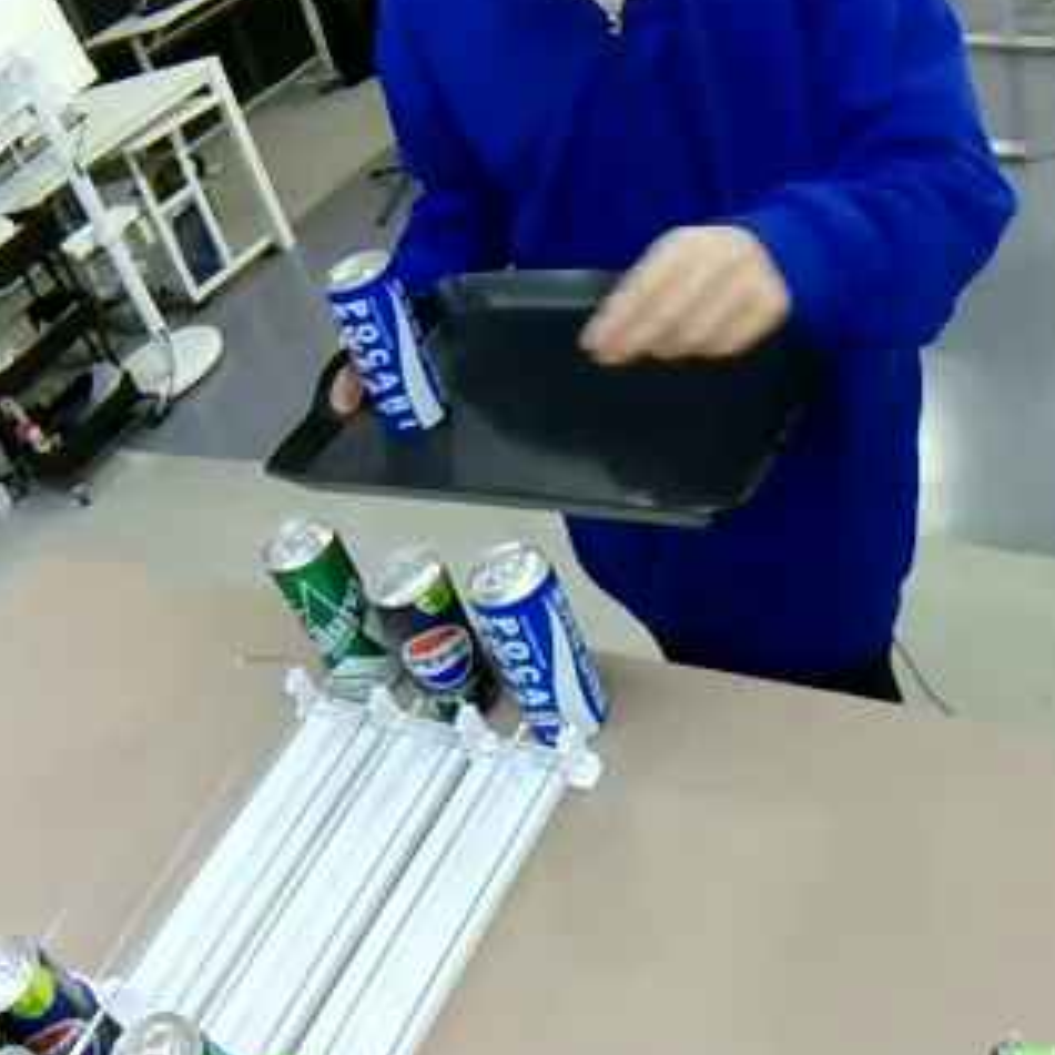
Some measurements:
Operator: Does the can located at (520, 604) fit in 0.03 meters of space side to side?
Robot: No.
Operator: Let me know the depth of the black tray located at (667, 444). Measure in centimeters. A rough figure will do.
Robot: Close to 74 centimeters.
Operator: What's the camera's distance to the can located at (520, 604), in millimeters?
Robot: About 672 millimeters.
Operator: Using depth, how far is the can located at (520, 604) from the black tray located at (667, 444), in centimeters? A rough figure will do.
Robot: Best guess: 15 centimeters.
